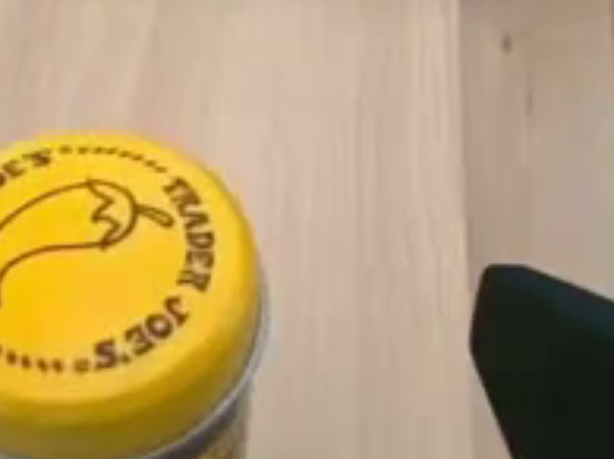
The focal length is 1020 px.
Assess if the spot at (x=546, y=278) is at a larger distance from the camera than the spot at (x=118, y=73). Answer: No
depth check: the spot at (x=225, y=328) beyond the spot at (x=410, y=262)? Answer: No
Tell me which of the spot at (x=99, y=165) and the spot at (x=181, y=105) is more distant from the lens. Answer: The spot at (x=181, y=105)
